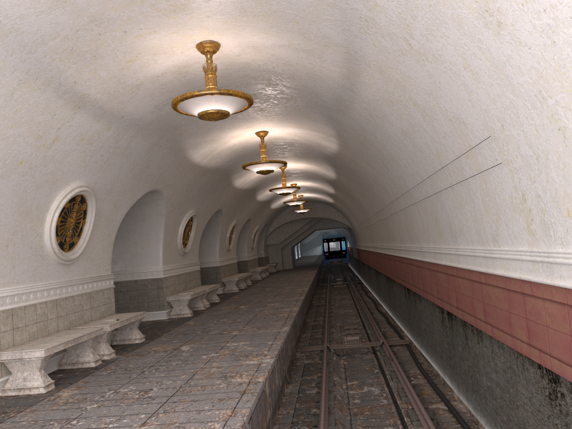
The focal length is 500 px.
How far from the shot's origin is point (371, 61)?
532cm

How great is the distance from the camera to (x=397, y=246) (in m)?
11.7

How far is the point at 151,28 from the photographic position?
18.0 feet

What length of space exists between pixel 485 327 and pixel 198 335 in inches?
200

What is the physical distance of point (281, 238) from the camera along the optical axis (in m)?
31.0

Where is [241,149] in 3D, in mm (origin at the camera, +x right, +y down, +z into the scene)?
(-1091, -1599, 12175)

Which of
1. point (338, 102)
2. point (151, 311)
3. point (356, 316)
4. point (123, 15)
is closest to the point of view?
point (123, 15)

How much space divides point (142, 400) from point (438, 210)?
4.44 metres

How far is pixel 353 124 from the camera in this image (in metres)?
8.28

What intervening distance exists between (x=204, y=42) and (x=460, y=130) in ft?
10.6

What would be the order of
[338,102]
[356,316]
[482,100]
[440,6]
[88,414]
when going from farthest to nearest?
[356,316] > [338,102] > [88,414] > [482,100] > [440,6]

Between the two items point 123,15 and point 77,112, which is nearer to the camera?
point 123,15

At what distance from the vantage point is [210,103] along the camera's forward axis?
5821mm

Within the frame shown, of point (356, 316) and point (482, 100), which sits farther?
point (356, 316)

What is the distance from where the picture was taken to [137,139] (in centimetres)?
810

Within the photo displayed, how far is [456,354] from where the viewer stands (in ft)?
24.0

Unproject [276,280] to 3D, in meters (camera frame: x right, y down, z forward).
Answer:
(-0.44, 2.94, 22.21)

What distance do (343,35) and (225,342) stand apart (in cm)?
501

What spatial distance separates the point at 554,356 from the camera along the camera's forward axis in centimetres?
373

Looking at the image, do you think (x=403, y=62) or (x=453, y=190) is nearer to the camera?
(x=403, y=62)

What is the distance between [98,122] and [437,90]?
179 inches

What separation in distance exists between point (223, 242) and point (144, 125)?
10.8 m

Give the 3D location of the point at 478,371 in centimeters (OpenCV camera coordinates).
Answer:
(242, 197, 622)
